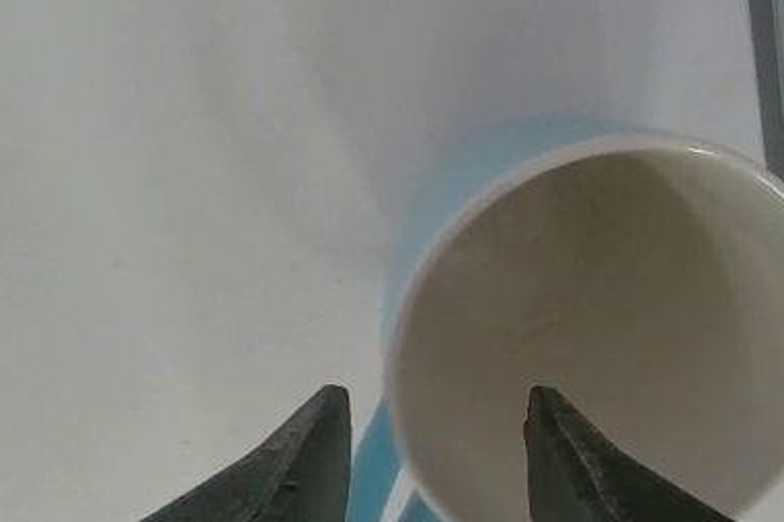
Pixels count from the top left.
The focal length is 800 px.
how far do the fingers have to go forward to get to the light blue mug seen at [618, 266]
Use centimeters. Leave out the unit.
6.4
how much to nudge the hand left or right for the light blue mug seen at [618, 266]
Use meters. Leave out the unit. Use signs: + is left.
-0.049
